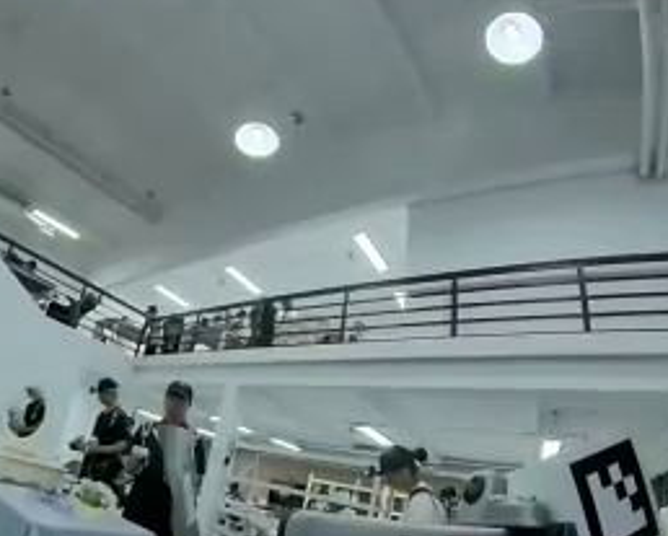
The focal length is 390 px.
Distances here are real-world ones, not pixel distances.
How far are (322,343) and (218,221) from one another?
355.2 centimetres

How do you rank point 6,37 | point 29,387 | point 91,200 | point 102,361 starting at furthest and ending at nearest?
point 91,200 → point 102,361 → point 6,37 → point 29,387

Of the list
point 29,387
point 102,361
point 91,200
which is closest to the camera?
point 29,387

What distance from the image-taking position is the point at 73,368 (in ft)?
14.47

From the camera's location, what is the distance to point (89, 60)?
17.762 ft

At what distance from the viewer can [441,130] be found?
6499mm

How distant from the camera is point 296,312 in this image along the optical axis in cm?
665.3

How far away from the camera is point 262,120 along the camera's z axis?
259.73 inches

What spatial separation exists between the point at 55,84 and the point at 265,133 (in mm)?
3854

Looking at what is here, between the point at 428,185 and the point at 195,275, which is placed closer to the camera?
the point at 428,185

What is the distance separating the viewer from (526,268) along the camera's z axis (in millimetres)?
5162

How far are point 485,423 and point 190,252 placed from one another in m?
6.27

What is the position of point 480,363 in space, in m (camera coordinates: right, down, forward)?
(1.654, 0.982, 4.479)

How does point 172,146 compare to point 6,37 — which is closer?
point 6,37

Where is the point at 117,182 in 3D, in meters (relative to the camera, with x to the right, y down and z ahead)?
(-4.348, -2.033, 7.655)

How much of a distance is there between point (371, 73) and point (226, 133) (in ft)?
8.28

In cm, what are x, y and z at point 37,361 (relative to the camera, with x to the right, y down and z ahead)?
(-361.7, 100.3, 385.6)

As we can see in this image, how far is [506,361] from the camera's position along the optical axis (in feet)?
14.32

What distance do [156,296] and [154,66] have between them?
5725mm

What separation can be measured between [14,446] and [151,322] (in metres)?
4.90

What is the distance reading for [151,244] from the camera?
856.2 centimetres

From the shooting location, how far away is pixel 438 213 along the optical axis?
6290 mm

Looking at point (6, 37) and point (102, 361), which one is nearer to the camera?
point (6, 37)
